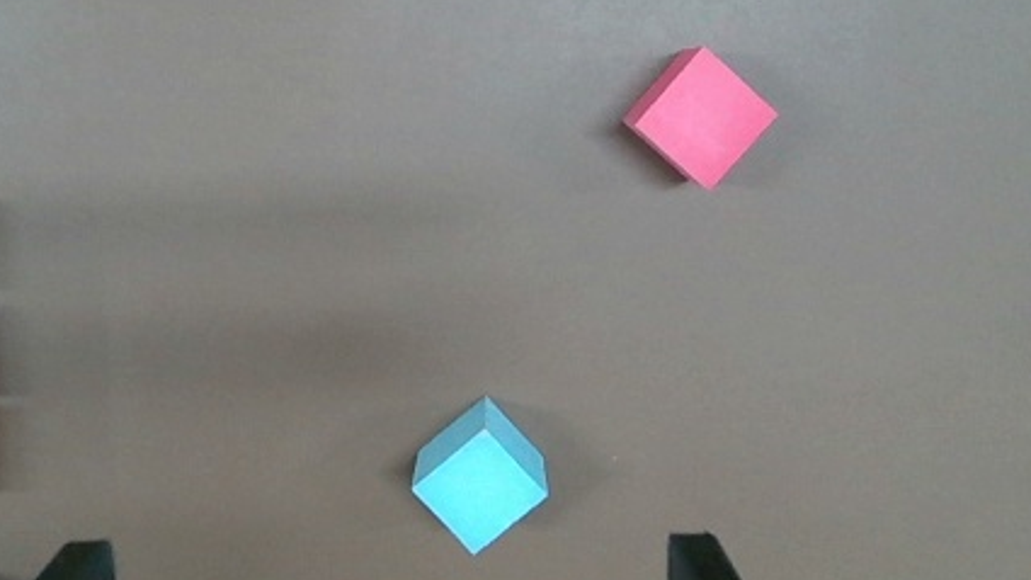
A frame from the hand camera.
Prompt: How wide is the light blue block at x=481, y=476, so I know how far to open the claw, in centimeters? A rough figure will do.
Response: For the light blue block at x=481, y=476, the width is 7 cm.

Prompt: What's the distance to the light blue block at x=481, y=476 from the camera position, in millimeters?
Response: The camera sees the light blue block at x=481, y=476 at a depth of 573 mm.

